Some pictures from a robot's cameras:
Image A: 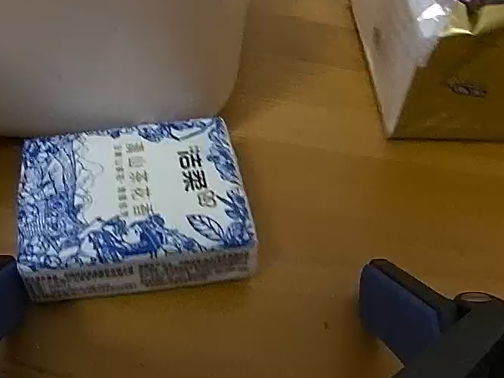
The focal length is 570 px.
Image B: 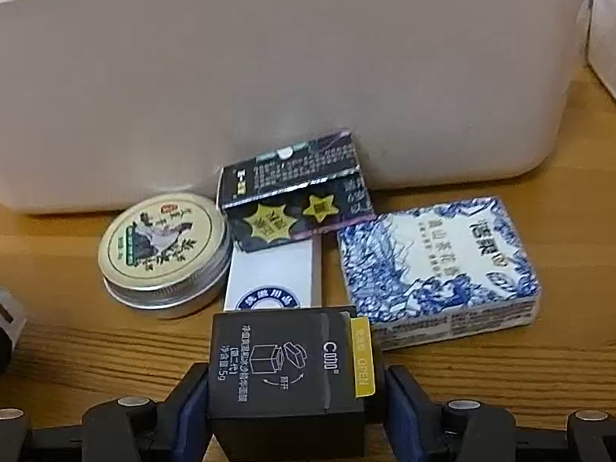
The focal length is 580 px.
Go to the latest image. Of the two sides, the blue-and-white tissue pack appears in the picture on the right.
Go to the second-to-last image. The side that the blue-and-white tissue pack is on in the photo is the left.
